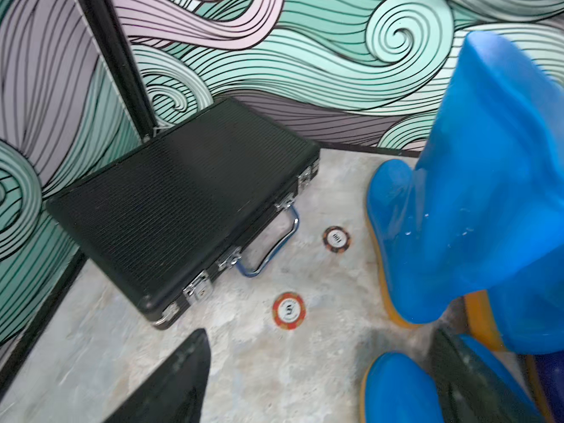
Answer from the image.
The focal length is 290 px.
axial distance tip to the black latched case seen at column 163, row 216 (cm): 21.8
fingertip-to-red poker chip seen at column 288, row 306 lateral offset (cm): left by 4.0
the black latched case seen at column 163, row 216 horizontal offset from tool tip (cm): left by 18.6
the metal handle seen at column 282, row 240 offset left or right of the gripper (cm): left by 5.3
